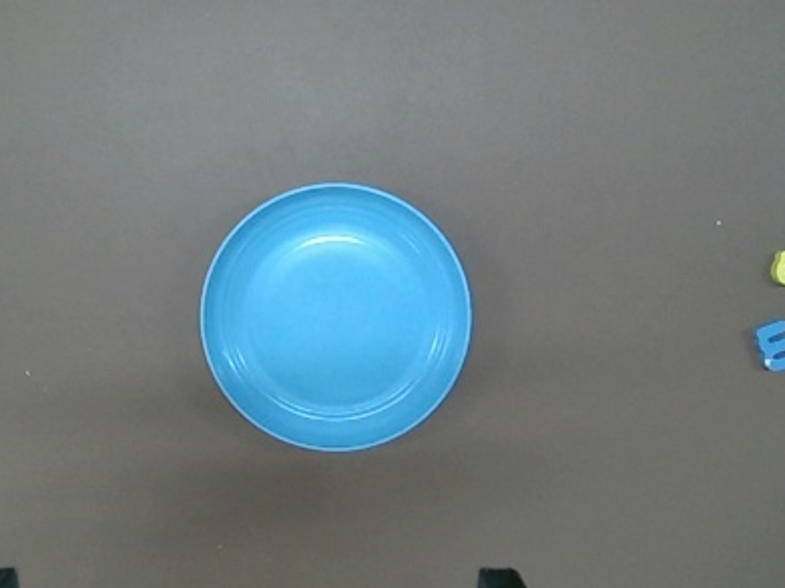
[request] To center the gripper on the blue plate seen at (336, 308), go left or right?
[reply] right
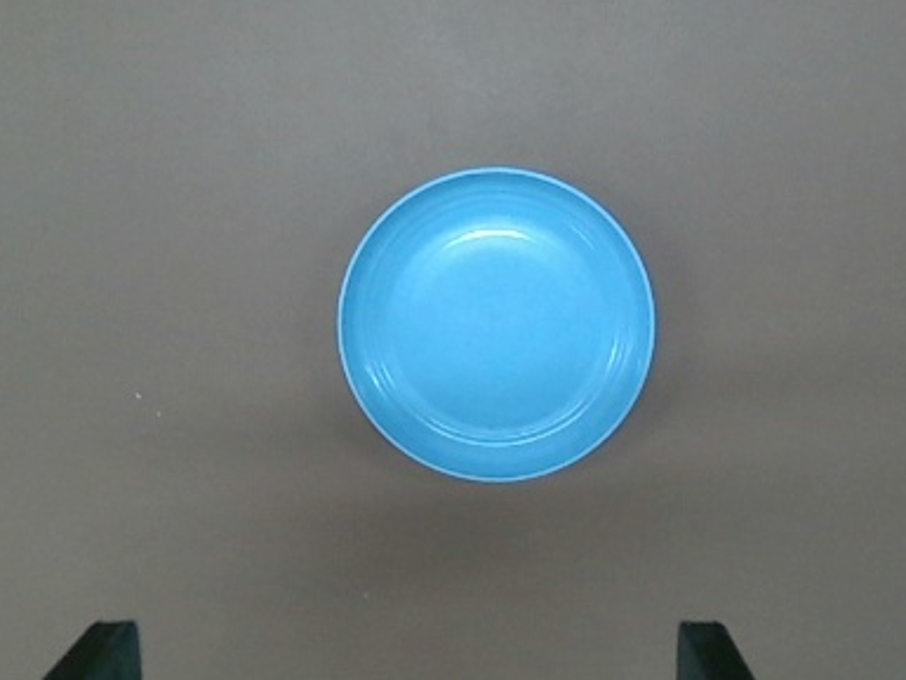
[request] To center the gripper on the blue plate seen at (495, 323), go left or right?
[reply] right
